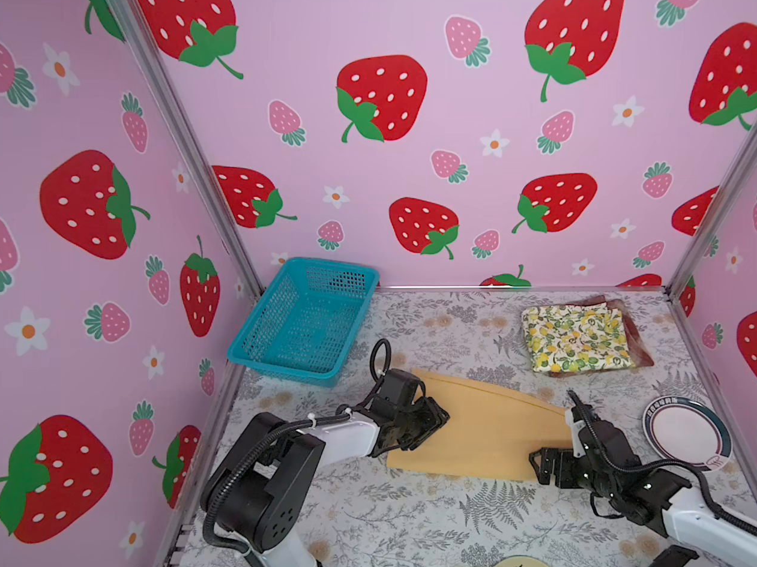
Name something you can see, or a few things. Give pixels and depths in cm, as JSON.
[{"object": "red plaid skirt", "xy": [640, 356], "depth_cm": 107.6}, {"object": "teal plastic basket", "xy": [304, 327], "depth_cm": 115.8}]
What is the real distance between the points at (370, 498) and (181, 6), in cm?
95.2
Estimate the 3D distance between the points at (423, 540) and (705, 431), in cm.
65.9
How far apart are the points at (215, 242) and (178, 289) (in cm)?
20.5
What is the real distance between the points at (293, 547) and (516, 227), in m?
0.870
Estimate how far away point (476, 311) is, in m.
1.195
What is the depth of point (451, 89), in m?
0.871
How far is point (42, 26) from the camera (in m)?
0.685
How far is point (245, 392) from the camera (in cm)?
103.1
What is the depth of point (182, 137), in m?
0.897
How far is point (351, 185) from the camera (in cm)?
103.7
